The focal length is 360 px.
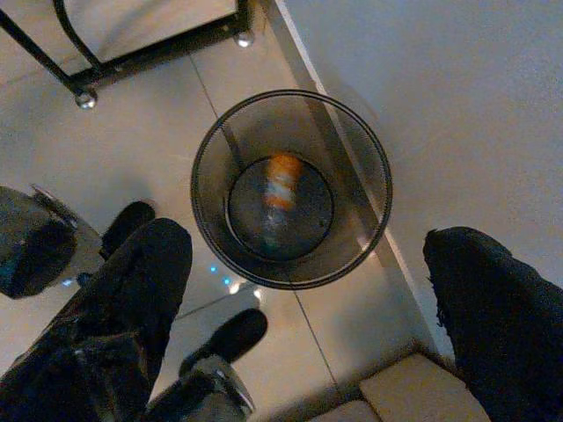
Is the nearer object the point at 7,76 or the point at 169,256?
the point at 169,256

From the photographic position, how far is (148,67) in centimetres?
63.7

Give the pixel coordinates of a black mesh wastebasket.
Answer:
(369,229)

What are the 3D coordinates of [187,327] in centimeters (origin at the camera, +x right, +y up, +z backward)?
(-16.5, -21.1, -62.3)

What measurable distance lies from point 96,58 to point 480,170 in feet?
2.040

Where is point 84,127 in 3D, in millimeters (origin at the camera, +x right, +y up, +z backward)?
(-344, 139, -618)

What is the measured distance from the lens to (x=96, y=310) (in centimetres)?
6.2

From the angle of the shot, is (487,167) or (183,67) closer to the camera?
(487,167)

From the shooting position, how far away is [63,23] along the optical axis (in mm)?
519

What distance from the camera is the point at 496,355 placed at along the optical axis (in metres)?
0.073

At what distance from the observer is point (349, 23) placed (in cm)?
42.7

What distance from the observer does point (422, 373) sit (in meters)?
0.580

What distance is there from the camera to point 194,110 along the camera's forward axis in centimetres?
65.2

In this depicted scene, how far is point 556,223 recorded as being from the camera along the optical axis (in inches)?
10.48

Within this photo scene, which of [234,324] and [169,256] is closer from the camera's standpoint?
[169,256]

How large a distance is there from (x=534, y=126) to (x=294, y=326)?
1.619 ft

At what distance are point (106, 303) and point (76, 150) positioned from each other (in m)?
0.652

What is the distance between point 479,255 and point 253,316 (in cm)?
58.0
